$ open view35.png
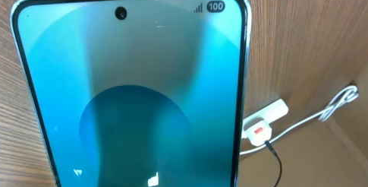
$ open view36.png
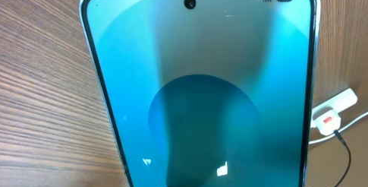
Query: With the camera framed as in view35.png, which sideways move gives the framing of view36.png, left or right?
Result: Left.
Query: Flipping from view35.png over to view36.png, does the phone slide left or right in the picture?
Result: Right.
